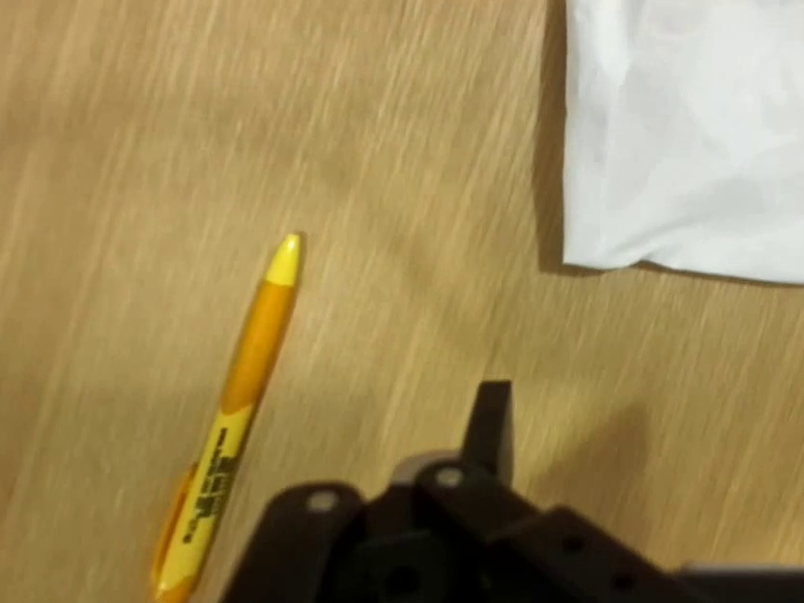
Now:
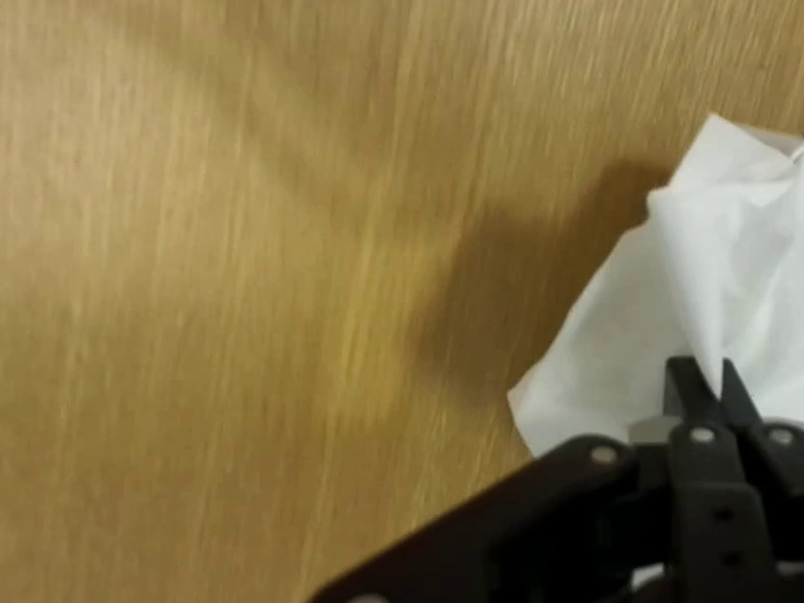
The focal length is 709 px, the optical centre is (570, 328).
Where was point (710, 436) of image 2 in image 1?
on the gripper
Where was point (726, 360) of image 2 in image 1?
moved
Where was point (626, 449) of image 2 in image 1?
on the gripper
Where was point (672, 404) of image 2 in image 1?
on the gripper
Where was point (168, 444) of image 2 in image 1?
out of view
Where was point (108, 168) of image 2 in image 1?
hidden
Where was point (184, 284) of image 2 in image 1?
out of view
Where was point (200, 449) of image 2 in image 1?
out of view
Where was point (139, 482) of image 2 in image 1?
out of view
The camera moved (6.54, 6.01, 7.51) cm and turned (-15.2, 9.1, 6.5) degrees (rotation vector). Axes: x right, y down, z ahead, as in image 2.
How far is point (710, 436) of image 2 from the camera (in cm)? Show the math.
Match in image 1: it moves with the camera, so can't triangulate
Estimated depth ≈ 12.8 cm
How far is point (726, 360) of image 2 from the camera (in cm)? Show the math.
Match in image 1: it moved, so can't triangulate
Estimated depth ≈ 16.1 cm
